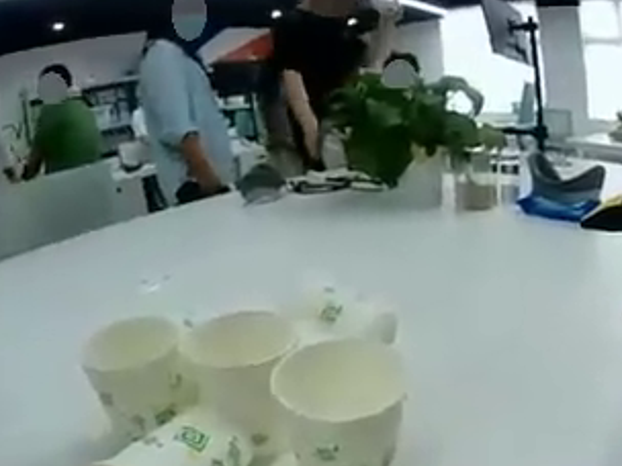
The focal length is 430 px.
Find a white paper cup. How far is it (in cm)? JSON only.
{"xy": [338, 389], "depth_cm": 23.0}
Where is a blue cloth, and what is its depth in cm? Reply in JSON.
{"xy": [179, 103], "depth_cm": 140.6}
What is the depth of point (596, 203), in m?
0.667
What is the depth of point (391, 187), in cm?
87.4
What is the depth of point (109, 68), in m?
4.569
